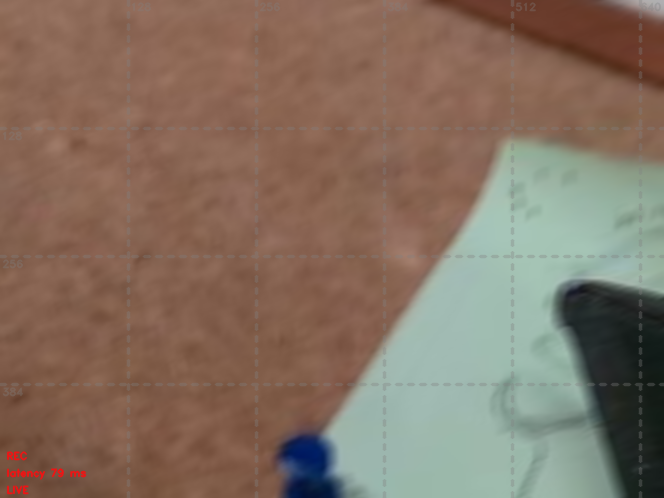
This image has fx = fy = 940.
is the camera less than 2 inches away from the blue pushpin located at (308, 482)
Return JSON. {"answer": false}
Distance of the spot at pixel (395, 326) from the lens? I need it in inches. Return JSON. {"answer_in": 5.7}
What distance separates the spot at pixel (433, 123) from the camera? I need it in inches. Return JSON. {"answer_in": 7.0}
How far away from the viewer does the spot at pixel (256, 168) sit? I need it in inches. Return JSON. {"answer_in": 6.6}
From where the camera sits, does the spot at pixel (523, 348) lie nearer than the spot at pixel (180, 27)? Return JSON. {"answer": true}
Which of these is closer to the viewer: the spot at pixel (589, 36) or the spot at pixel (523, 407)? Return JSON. {"answer": "spot at pixel (523, 407)"}
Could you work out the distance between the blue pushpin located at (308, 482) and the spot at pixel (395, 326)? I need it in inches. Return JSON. {"answer_in": 1.4}
